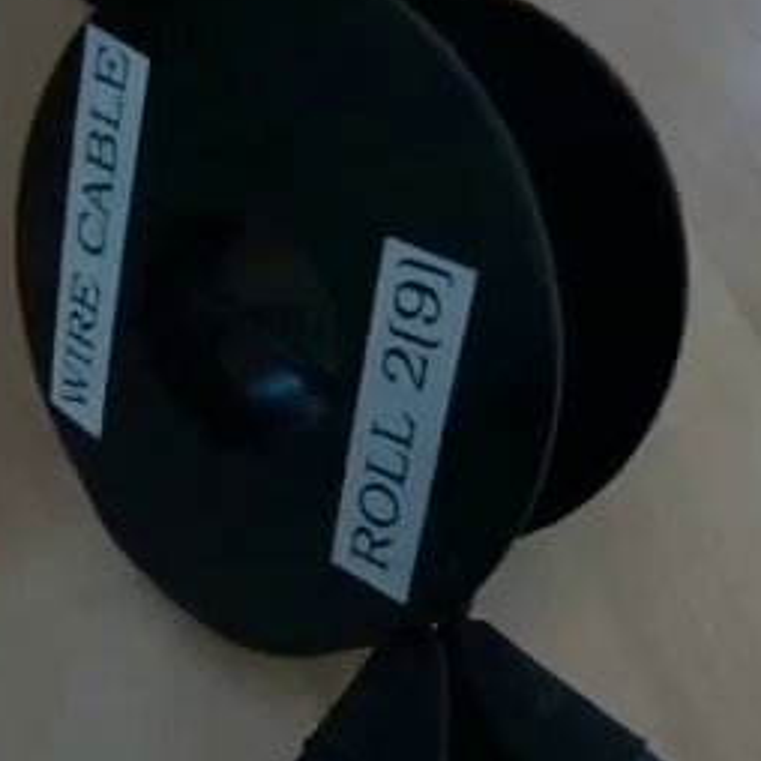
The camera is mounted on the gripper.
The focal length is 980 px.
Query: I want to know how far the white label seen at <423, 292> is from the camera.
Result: about 10.3 cm
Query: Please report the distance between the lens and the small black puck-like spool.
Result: about 9.9 cm
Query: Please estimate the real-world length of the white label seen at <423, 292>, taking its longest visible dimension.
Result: about 3.7 cm
